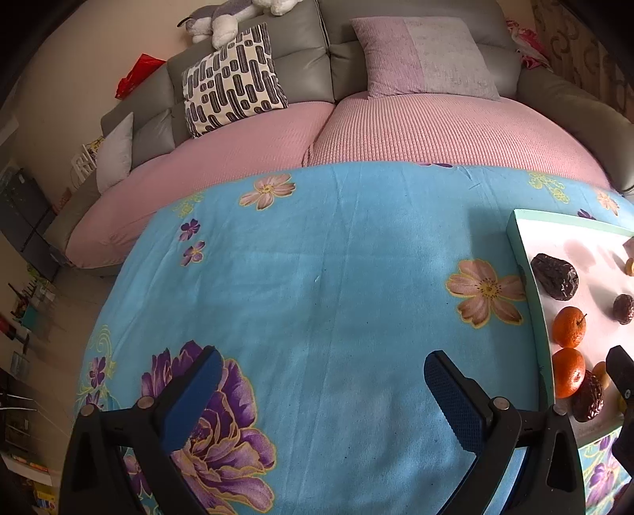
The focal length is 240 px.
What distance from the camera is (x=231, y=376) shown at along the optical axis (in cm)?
19.4

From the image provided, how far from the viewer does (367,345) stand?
18.7 centimetres

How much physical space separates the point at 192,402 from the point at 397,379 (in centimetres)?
14.2

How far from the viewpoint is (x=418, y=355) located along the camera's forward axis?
0.17 m

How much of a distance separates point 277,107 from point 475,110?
0.58m

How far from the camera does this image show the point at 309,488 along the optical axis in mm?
130

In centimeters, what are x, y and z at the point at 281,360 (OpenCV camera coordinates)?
(-3.3, 6.8, 19.5)

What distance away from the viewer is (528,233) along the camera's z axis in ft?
0.64

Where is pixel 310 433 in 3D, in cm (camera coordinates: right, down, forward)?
(-0.8, 11.4, 15.5)

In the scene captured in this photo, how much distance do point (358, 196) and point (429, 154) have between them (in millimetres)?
176

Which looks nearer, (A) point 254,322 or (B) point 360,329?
(B) point 360,329

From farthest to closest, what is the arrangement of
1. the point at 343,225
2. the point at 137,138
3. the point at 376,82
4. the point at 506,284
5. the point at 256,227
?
the point at 137,138 > the point at 376,82 > the point at 256,227 > the point at 343,225 > the point at 506,284

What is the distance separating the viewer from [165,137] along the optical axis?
87.0 cm

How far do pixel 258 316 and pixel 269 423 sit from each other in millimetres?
100

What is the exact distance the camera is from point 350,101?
1.997ft

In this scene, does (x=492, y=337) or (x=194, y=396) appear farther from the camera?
(x=492, y=337)

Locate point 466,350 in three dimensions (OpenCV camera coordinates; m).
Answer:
(0.115, 0.056, 0.163)

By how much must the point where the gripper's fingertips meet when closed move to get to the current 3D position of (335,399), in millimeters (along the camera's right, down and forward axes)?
(11, 55, 37)

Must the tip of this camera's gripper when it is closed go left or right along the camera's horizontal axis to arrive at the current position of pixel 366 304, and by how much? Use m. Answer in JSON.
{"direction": "right", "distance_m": 0.040}

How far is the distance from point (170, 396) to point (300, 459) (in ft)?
0.42

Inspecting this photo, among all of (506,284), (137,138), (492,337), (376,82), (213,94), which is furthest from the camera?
(137,138)

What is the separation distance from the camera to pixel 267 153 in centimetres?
46.2

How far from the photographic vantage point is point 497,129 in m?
0.32

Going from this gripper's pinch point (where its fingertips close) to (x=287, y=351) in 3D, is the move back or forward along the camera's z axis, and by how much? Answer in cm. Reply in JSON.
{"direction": "forward", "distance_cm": 6.9}

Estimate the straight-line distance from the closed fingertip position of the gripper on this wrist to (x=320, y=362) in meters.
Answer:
0.07

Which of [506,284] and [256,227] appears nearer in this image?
[506,284]

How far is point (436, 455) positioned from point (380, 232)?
0.21 m
